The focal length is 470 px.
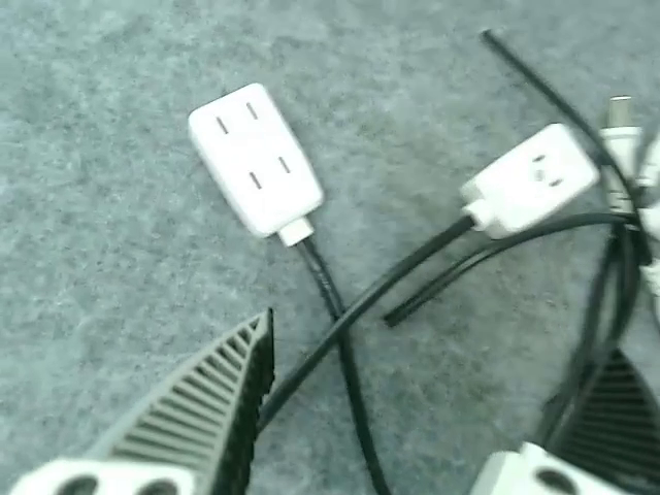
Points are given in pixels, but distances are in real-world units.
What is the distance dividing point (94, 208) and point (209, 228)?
33 mm

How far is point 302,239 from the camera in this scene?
0.478ft

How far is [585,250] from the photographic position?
173mm

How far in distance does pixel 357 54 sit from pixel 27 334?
13.6 centimetres

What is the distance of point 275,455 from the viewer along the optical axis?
13.6 centimetres

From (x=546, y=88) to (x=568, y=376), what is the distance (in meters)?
0.11

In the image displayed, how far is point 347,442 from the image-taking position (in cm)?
14.1

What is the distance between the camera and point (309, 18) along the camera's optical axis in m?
0.16

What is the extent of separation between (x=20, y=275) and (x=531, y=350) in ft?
0.53

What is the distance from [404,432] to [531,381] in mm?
49

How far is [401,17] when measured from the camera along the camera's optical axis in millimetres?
173

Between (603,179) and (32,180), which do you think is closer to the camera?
(32,180)

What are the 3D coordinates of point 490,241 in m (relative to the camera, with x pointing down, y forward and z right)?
(-0.001, 0.165, 0.060)

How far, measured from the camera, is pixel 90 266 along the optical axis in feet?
0.44

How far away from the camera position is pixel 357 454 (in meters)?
0.14

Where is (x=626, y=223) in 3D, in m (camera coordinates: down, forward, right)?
(-0.008, 0.177, 0.115)

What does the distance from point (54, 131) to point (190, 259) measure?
0.178 feet

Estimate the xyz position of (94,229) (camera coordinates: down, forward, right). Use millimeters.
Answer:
(-4, 136, -65)

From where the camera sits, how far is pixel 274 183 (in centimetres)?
13.6
